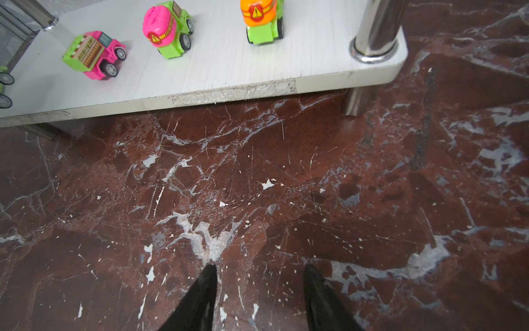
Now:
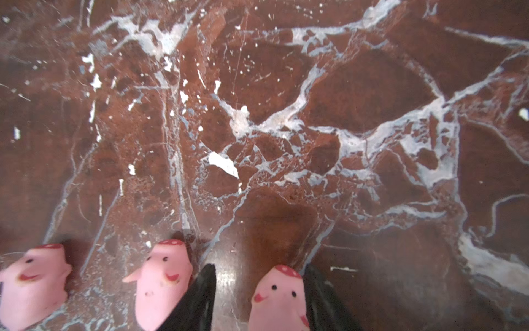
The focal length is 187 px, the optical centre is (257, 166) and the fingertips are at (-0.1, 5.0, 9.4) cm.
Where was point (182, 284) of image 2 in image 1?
out of view
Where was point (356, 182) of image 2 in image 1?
out of view
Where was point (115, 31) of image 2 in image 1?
[174, 226]
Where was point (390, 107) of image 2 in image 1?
out of view
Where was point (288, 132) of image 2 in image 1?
out of view
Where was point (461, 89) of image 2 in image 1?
out of view
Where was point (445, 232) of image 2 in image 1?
out of view
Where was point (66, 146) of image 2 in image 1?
out of view
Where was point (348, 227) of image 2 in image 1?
out of view
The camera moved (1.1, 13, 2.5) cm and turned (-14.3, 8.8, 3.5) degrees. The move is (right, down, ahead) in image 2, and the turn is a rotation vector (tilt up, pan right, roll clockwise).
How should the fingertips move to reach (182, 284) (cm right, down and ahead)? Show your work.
Match in image 1: out of view, so can't triangulate
Depth by eye ≈ 11.5 cm
Right of the camera ≈ -4.6 cm
Down from the camera ≈ 6.8 cm
From the fingertips = (right, down, depth) - fingertips = (-4.6, 6.8, 11.5) - (-0.1, 5.0, 9.4) = (-4.5, 1.8, 2.1) cm
Would closing now pinch that exact spot? no
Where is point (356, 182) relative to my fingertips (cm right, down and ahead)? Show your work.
Match in image 1: out of view, so can't triangulate
Depth by eye ≈ 12.8 cm
Right of the camera = (x - centre x) × depth / focal length = (356 - 257) × 12.8 / 187 = 6.8 cm
Down from the camera = (y - centre y) × depth / focal length = (182 - 166) × 12.8 / 187 = 1.1 cm
From the fingertips = (right, down, depth) - fingertips = (6.8, 1.1, 12.8) - (-0.1, 5.0, 9.4) = (6.9, -3.9, 3.4) cm
Would closing now pinch that exact spot? no
